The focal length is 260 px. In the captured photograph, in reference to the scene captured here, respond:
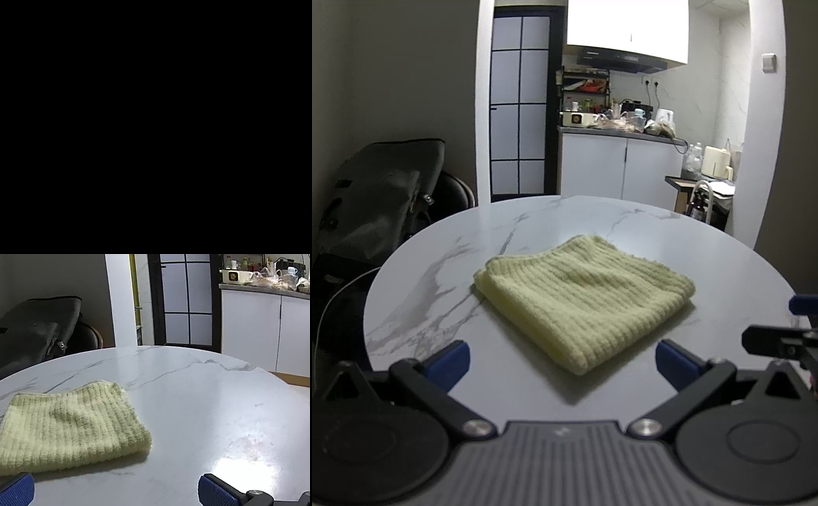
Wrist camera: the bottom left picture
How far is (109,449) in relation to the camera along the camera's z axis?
0.24 meters

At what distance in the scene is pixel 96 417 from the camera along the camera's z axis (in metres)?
0.30

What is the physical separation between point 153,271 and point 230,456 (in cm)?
253.5

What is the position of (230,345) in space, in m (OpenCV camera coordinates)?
(0.626, -0.296, 2.082)

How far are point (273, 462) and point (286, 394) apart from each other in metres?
0.18

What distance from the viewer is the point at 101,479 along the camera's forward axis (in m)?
0.22

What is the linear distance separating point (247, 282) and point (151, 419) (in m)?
1.93

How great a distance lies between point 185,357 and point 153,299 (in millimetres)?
2215

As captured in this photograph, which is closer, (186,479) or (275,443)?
(186,479)

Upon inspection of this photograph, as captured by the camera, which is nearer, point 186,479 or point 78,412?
point 186,479

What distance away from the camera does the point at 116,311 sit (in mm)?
1009

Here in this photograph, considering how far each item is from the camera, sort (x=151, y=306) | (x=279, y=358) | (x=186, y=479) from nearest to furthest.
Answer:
(x=186, y=479), (x=279, y=358), (x=151, y=306)

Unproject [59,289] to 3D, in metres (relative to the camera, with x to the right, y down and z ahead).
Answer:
(-0.376, -0.383, 0.965)

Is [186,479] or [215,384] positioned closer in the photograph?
[186,479]

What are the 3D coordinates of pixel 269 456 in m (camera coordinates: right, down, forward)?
(0.121, 0.074, 0.243)

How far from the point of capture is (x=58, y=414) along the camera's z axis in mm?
305

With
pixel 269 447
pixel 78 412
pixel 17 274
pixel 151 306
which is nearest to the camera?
pixel 269 447

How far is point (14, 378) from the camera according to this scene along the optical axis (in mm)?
478

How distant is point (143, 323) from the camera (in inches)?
107.20

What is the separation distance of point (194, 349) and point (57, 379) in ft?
0.98

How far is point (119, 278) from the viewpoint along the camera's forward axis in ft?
3.30

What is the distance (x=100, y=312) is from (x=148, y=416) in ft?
2.45

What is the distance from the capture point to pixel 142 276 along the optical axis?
2518 mm
